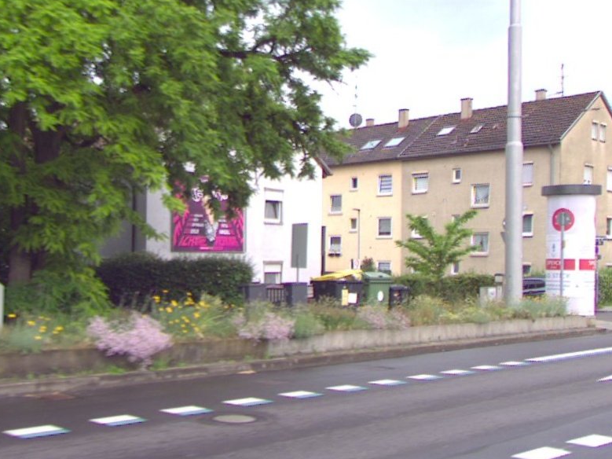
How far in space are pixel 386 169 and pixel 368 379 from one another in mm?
41132

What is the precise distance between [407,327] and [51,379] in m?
9.06

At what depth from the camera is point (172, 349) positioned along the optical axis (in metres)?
11.9

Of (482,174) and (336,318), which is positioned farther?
(482,174)

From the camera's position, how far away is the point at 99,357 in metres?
10.9

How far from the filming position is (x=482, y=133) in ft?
161

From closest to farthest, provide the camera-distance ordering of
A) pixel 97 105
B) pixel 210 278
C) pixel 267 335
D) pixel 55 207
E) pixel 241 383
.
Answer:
1. pixel 241 383
2. pixel 267 335
3. pixel 97 105
4. pixel 55 207
5. pixel 210 278

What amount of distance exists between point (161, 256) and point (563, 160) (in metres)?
26.8

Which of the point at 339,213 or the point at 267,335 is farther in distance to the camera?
the point at 339,213

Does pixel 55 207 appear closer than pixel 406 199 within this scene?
Yes

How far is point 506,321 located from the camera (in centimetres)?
2033

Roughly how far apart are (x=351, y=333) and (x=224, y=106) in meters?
5.26

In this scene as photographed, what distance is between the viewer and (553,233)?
26.1m

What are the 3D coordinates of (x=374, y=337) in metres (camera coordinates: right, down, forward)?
(1.31, 2.09, 16.05)

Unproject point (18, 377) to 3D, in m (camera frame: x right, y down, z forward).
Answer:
(-3.68, 1.83, 9.52)

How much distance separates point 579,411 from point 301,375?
4046 mm

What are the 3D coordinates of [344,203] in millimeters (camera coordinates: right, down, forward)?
(2424, -1702, 54336)

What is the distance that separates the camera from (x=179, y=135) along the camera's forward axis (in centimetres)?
1442

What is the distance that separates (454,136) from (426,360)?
122 feet

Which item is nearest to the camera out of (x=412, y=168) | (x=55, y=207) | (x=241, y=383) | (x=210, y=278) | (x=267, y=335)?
(x=241, y=383)

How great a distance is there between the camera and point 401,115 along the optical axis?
55.5 meters

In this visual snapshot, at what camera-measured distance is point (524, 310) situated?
21771 mm

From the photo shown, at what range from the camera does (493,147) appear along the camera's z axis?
47455 millimetres
